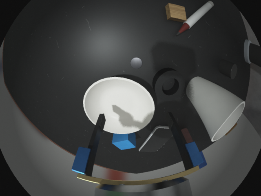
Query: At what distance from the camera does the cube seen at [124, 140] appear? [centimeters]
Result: approx. 17.7 cm
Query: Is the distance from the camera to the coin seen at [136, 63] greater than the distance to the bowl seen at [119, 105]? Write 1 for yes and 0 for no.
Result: 0
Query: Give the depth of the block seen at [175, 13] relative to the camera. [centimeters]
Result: approx. 7.2 cm
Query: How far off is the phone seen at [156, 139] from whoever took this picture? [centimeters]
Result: approx. 23.7 cm
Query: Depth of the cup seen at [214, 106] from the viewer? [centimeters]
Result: approx. 7.5 cm
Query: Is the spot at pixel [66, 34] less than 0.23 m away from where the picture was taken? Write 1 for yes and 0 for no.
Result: 1
